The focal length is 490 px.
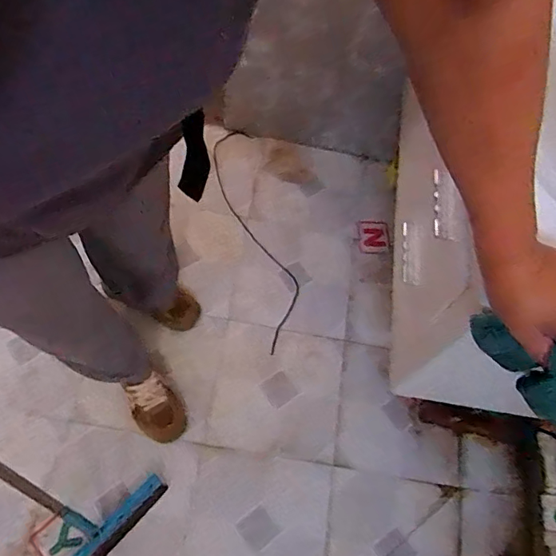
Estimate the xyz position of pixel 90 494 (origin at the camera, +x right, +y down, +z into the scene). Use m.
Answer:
(-0.410, 0.475, 1.072)

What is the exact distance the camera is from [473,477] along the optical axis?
3.813ft

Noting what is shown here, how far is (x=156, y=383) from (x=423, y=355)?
0.572 metres

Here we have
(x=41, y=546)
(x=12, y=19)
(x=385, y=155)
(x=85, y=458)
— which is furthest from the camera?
(x=385, y=155)

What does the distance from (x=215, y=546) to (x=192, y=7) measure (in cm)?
107.8

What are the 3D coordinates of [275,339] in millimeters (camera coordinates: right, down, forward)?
(-7, 159, 1274)

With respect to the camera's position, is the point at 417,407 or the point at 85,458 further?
the point at 417,407

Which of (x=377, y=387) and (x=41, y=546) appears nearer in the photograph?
(x=41, y=546)

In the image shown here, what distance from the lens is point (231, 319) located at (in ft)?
4.189

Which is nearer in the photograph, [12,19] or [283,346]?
[12,19]

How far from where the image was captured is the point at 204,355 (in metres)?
1.225

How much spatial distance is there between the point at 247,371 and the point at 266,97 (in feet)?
2.560

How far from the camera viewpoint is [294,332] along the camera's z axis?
50.37 inches

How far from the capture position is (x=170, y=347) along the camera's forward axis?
1.214 m

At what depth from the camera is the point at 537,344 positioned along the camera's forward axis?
16.31 inches

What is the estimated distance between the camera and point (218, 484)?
1.103m

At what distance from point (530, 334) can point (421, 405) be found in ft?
2.834

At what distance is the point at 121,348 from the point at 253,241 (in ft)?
1.894

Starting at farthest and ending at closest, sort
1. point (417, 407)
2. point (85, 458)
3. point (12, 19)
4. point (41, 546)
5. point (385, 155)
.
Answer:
1. point (385, 155)
2. point (417, 407)
3. point (85, 458)
4. point (41, 546)
5. point (12, 19)

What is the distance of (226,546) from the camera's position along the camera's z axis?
1041mm

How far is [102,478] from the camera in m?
1.088

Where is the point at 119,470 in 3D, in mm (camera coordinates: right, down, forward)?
(-355, 432, 1097)

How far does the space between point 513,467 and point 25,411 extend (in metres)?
1.114
